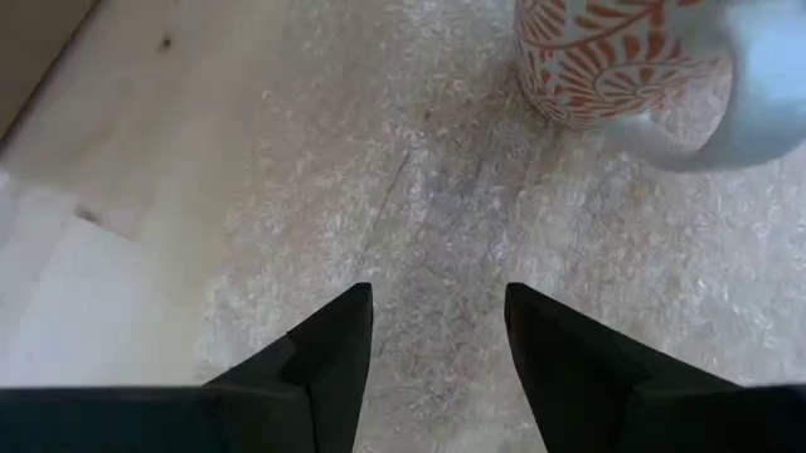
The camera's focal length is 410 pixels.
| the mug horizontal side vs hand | right |
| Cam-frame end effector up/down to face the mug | up |
